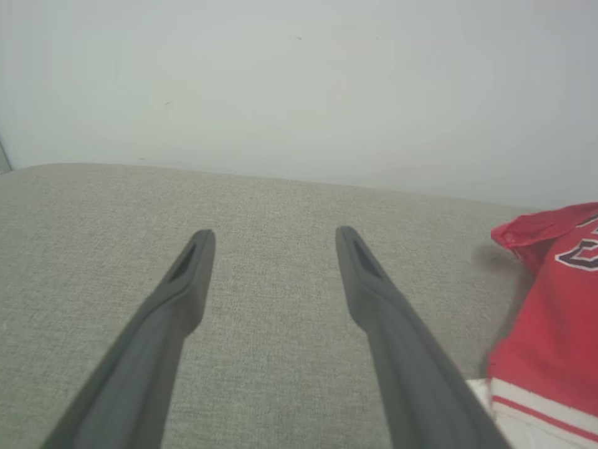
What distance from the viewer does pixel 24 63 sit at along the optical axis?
47.4 cm

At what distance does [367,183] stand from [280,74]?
25.5 cm

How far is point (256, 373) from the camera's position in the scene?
7.22 inches

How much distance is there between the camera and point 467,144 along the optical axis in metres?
0.55

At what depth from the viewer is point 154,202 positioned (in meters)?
0.32

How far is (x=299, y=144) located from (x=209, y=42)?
218 millimetres

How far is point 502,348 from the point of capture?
19.3 cm

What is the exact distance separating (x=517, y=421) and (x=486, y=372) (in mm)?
33

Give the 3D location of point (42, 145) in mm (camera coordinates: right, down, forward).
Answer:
(-497, -152, 559)

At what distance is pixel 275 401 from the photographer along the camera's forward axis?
172mm

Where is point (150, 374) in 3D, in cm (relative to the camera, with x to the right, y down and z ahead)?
(-3.0, 3.0, 6.0)

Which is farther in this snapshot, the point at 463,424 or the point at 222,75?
the point at 222,75

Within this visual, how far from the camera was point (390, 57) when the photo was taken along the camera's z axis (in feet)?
1.55

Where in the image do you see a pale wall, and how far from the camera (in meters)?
[291,82], 0.493 meters

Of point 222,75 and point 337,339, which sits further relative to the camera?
point 222,75

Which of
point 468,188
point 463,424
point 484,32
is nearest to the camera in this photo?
point 463,424

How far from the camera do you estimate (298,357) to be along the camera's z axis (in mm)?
194

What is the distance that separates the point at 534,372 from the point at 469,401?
175 mm
